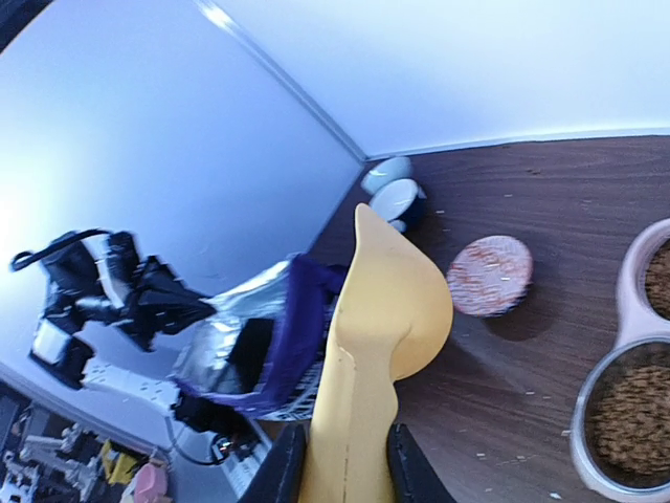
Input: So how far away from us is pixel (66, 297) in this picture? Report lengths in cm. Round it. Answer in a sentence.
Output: In camera coordinates, pixel (66, 297) has a depth of 36 centimetres.
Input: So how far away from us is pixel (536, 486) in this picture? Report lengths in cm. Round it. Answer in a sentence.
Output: In camera coordinates, pixel (536, 486) has a depth of 27 centimetres.
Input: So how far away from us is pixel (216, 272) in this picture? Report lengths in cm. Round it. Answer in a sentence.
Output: In camera coordinates, pixel (216, 272) has a depth of 83 centimetres.
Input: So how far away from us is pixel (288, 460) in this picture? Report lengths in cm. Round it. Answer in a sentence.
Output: In camera coordinates, pixel (288, 460) has a depth of 7 centimetres.
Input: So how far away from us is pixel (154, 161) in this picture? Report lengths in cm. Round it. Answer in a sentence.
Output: In camera coordinates, pixel (154, 161) has a depth of 72 centimetres.
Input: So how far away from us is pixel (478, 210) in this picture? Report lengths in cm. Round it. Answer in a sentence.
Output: In camera coordinates, pixel (478, 210) has a depth of 58 centimetres.
